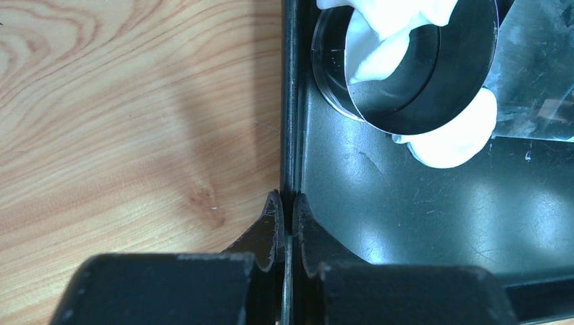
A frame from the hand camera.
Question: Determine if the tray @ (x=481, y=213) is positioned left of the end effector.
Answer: No

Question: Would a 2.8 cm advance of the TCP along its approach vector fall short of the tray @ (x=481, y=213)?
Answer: No

